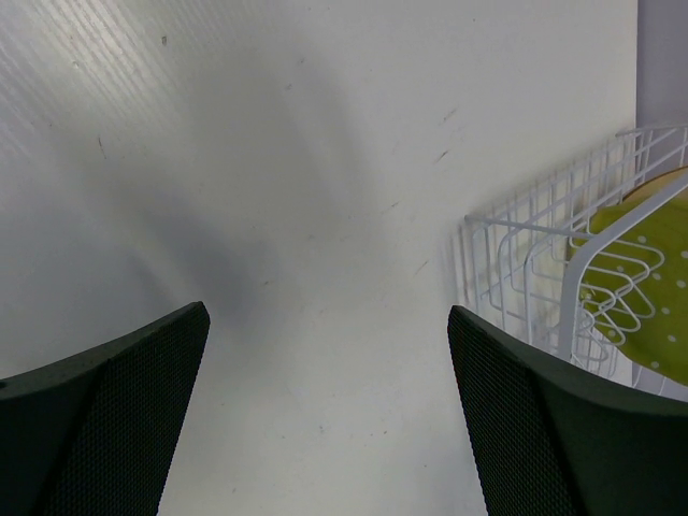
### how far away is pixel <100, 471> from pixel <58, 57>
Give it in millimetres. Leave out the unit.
170

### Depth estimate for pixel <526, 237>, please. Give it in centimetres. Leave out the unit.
40.4

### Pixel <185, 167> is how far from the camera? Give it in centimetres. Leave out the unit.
21.5

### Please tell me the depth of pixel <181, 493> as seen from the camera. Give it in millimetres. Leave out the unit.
280

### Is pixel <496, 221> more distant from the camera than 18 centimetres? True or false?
True

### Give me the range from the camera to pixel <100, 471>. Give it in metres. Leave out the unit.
0.085

